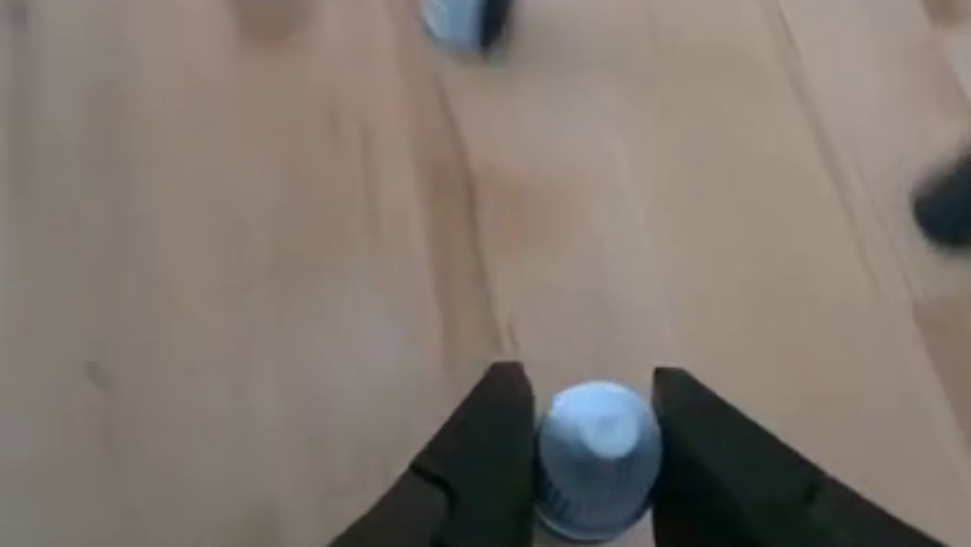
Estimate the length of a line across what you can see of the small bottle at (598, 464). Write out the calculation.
True size ~ 1.8 cm
Edges: (596, 543), (602, 382)
Size in the image = sqrt((602 - 596)**2 + (543 - 382)**2) = 161 px
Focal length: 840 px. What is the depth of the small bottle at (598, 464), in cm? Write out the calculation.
Depth = focal length * true size / size in the image = 840 * 1.8 / 161 = 9.4 cm
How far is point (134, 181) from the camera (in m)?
0.153
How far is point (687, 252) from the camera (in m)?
0.166
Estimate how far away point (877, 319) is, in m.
0.166
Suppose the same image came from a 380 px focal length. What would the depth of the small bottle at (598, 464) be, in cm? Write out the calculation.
Depth = focal length * true size / size in the image = 380 * 1.8 / 161 = 4.2 cm
